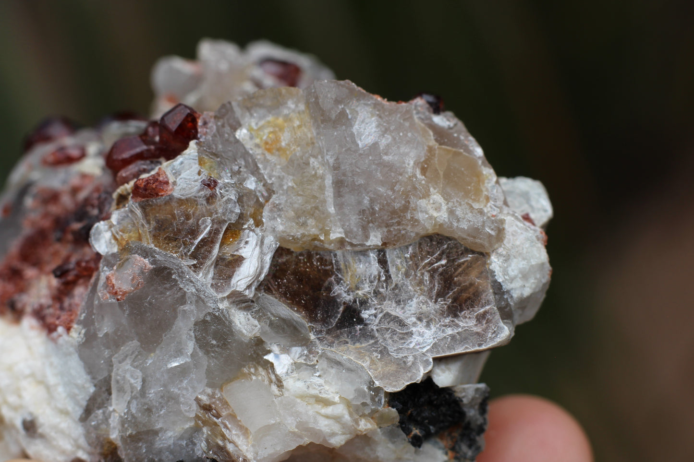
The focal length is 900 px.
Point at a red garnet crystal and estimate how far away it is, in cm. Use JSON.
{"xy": [49, 131], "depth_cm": 15.6}
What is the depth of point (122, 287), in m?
0.112
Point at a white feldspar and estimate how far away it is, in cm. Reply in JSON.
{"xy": [528, 198], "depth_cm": 12.8}
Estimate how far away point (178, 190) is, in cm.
11.2
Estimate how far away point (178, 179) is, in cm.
11.3
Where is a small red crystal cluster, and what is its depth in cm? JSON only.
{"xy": [153, 144], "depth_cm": 12.5}
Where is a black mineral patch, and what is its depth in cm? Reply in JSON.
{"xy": [444, 417], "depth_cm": 11.8}
